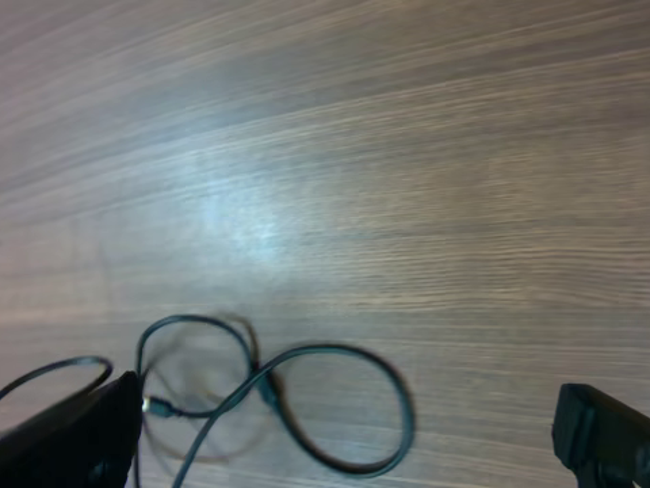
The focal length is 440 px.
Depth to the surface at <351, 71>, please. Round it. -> About 31cm
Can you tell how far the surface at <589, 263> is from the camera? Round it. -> About 25cm
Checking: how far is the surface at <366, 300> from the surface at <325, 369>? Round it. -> About 6cm
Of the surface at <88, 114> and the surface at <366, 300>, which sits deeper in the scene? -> The surface at <88, 114>
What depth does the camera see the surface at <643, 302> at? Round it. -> About 24cm
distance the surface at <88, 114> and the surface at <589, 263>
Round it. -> About 44cm
